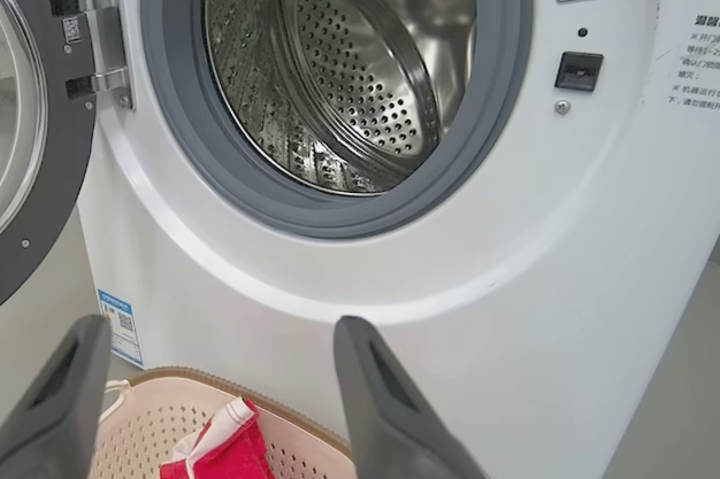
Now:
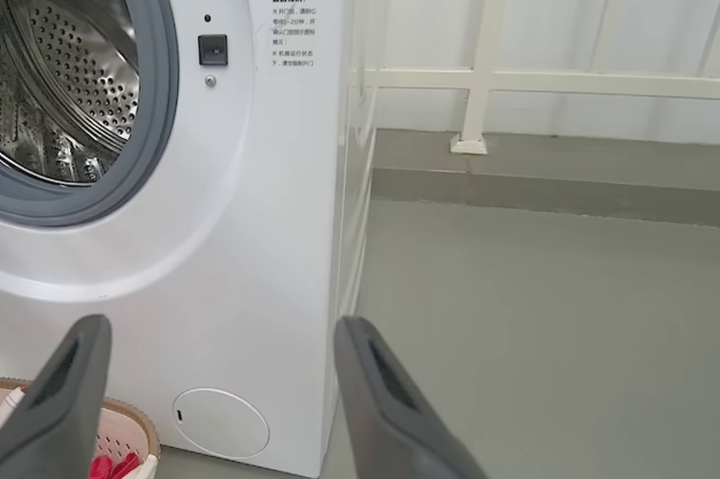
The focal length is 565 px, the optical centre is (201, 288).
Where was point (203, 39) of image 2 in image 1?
[568, 56]
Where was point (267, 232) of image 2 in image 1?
[586, 298]
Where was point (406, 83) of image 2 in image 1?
hidden
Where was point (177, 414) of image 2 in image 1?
hidden
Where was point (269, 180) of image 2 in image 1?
[612, 239]
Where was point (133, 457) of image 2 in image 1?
out of view
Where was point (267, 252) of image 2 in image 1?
[578, 320]
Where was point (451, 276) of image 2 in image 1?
out of view
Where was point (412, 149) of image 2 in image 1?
hidden
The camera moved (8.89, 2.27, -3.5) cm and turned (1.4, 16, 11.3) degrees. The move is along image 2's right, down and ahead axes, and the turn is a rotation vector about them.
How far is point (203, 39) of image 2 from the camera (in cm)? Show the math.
Same point in image 1: (568, 56)
Lens distortion: too large to triangulate
Estimated depth: about 41.3 cm
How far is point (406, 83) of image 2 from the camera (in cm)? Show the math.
Same point in image 1: hidden, so can't triangulate
Estimated depth: about 122.7 cm
